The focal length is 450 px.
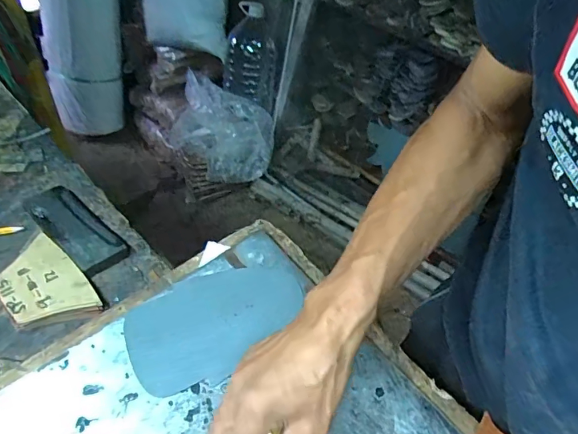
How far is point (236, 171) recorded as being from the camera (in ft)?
5.368

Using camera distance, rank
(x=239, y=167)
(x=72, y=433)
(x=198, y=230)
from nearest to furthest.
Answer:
1. (x=72, y=433)
2. (x=239, y=167)
3. (x=198, y=230)

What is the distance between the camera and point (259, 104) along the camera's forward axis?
1703mm

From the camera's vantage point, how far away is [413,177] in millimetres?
367

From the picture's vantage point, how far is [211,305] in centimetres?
43.1

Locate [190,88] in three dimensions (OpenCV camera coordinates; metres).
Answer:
(-0.378, -0.495, 1.757)

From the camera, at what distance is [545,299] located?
30.4 centimetres

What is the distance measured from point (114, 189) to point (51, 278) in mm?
1470

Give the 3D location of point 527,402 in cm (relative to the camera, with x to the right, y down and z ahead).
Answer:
(17.4, 13.5, 32.5)

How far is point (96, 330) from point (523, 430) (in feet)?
1.217

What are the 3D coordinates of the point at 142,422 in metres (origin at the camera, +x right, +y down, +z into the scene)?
(-0.119, 0.167, 0.367)

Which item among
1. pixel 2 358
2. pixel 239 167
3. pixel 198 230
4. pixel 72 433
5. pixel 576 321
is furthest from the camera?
pixel 198 230

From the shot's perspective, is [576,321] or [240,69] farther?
[240,69]

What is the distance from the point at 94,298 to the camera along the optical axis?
0.459m

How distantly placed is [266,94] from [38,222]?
1.304 metres

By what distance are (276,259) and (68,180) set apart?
31.9 centimetres

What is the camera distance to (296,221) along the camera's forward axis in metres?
1.776

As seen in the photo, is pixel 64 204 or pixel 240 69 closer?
pixel 64 204

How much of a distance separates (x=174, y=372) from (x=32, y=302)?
17.4 centimetres

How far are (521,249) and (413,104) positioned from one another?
1.318 m

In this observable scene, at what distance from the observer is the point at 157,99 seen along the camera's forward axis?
1955 millimetres

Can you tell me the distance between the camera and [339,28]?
5.154 feet
